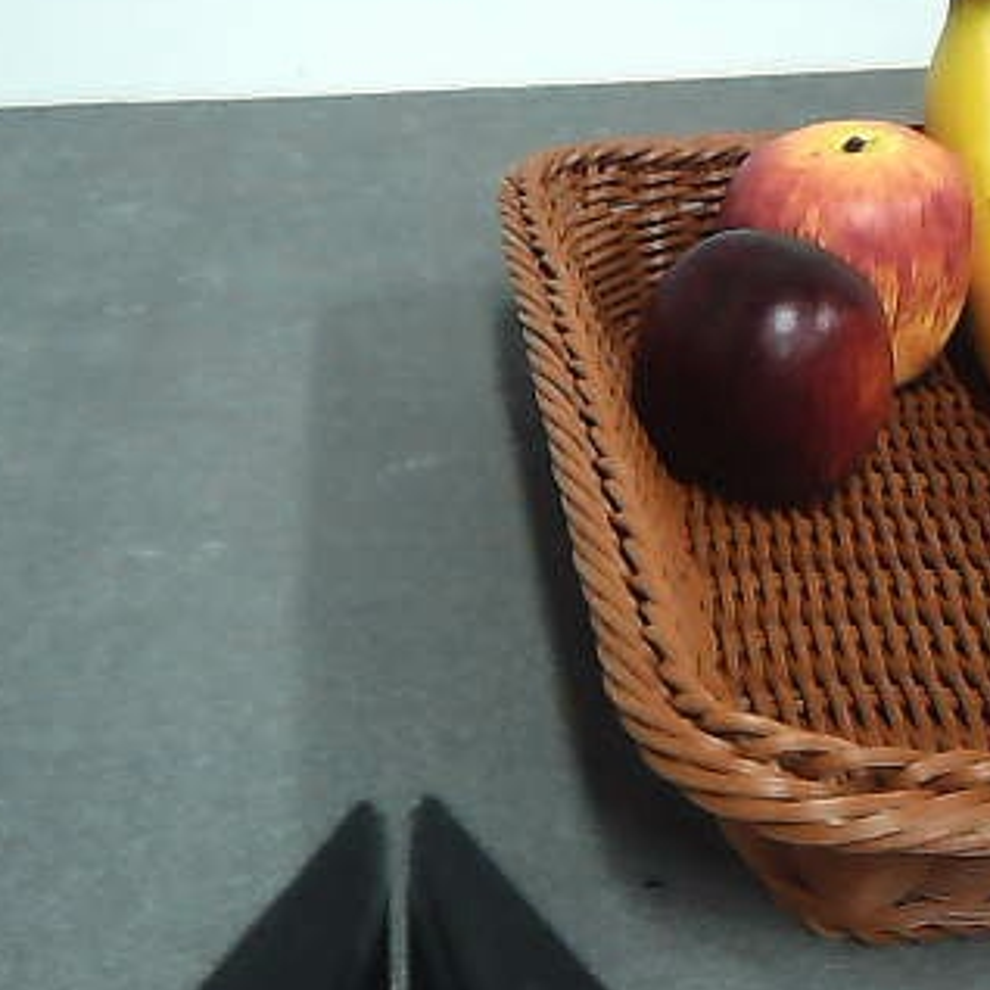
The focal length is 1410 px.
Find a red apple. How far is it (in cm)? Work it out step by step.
Location: (879, 191)
Edge pixels: (778, 136), (964, 302)
Size in the image = sqrt((964 - 778)^2 + (302 - 136)^2) = 249 px
Real size: about 6.7 cm
Distance from the camera = focal length * real size / size in the image = 1410 * 6.7 / 249 = 37.9 cm
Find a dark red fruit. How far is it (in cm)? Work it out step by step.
Location: (761, 362)
Edge pixels: (736, 492), (798, 241)
Size in the image = sqrt((798 - 736)^2 + (492 - 241)^2) = 259 px
Real size: about 6.2 cm
Distance from the camera = focal length * real size / size in the image = 1410 * 6.2 / 259 = 33.8 cm
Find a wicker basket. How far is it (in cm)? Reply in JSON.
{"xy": [954, 711], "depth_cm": 29.4}
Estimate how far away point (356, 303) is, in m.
0.49
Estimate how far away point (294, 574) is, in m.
0.36
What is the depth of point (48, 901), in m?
0.27
